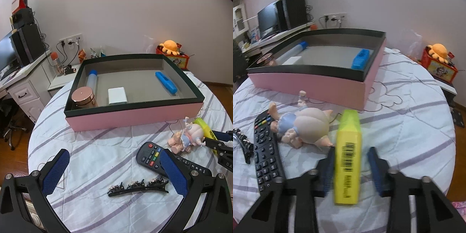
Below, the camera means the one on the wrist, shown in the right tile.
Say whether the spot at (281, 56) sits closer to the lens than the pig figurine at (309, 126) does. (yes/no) No
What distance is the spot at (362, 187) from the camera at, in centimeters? 9.5 cm
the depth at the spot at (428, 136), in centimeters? 12.2 cm
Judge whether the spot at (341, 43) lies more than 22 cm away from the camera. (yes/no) Yes
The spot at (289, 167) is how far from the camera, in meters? 0.108 m
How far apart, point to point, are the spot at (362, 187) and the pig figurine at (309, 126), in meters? 0.078 m
